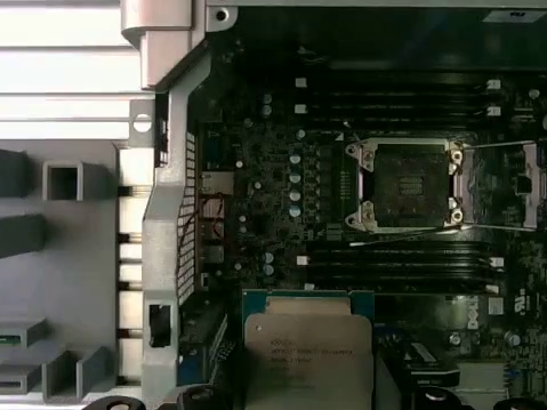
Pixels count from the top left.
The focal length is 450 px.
Prompt: When you look at this picture and think about how far things are from the camera, which would you say is nearer, the spot at pixel (x=402, y=224) or the spot at pixel (x=228, y=59)? Use a full sentence.
Response: In the comparison between the spot at pixel (x=402, y=224) and the spot at pixel (x=228, y=59), the closer to the camera is the spot at pixel (x=228, y=59).

Prompt: How far off is the black socket at (x=411, y=183) from whoever took this picture, in centimetres? No need to be exact. Tell me briefly.
Response: The depth of the black socket at (x=411, y=183) is 35 centimeters.

Prompt: What is the depth value of the spot at pixel (x=162, y=343), in centimetres? No need to be exact. Use a full sentence.
Response: From the lens, the spot at pixel (x=162, y=343) is about 21 centimeters away.

Prompt: What distance is the spot at pixel (x=388, y=29) from the camera at, in centimetres? No need to be exact. Use a full sentence.
Response: Along the camera's viewing axis, the spot at pixel (x=388, y=29) is 25 centimeters out.

